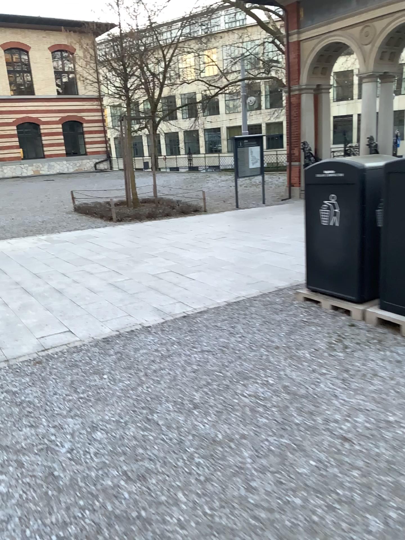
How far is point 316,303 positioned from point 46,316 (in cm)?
267

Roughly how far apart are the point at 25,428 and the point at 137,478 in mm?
848

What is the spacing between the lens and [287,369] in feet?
10.3

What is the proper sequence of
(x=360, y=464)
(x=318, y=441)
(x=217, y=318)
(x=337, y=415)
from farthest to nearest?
1. (x=217, y=318)
2. (x=337, y=415)
3. (x=318, y=441)
4. (x=360, y=464)

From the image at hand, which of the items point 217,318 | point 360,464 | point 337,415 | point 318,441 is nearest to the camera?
point 360,464

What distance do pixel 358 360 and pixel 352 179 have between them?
5.05 ft

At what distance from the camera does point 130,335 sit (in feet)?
12.9

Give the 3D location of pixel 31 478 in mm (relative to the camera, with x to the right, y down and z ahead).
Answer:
(-829, 1047, 2178)

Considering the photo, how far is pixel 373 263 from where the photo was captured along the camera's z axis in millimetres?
4000

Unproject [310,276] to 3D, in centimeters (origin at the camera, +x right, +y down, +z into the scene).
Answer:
(109, 12, 449)

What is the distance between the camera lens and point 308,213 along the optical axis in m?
4.31

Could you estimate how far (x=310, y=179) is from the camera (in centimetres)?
415

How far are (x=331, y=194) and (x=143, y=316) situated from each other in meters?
2.08

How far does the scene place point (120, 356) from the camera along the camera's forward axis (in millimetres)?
3496

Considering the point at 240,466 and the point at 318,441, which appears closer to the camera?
the point at 240,466

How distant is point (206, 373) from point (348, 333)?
1.31 metres

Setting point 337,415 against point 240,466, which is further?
point 337,415

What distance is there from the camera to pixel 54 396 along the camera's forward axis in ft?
9.61

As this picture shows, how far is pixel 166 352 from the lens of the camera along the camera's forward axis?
139 inches

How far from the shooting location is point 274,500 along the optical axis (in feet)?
6.53

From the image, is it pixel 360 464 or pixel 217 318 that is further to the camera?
pixel 217 318

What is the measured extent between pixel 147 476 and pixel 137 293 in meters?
2.94

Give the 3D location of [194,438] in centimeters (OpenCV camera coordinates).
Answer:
(-4, 95, 244)
